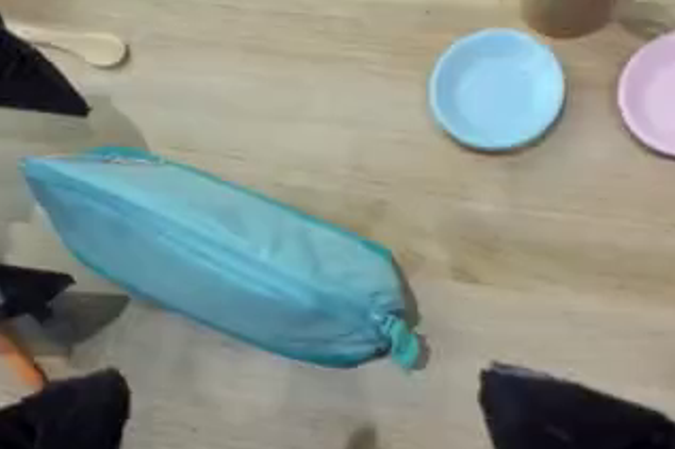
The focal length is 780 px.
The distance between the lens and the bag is 398 mm.
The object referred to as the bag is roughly 228 mm long.
